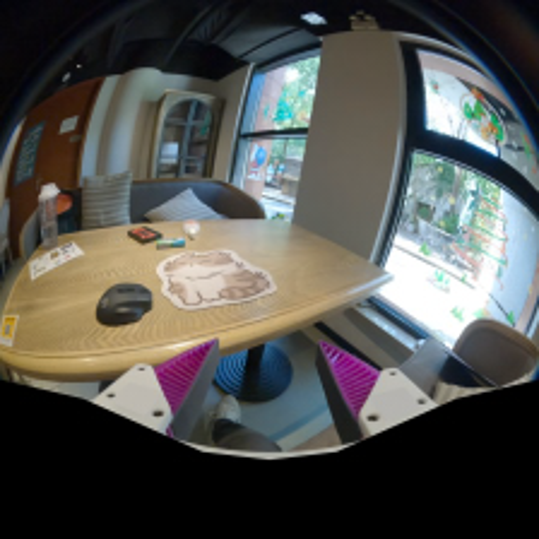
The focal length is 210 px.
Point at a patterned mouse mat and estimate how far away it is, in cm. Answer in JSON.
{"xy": [215, 277], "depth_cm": 45.5}
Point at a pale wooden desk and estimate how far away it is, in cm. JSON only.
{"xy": [289, 285], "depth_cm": 48.6}
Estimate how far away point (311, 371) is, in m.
1.178
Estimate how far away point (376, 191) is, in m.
1.025
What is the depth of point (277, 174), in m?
1.870
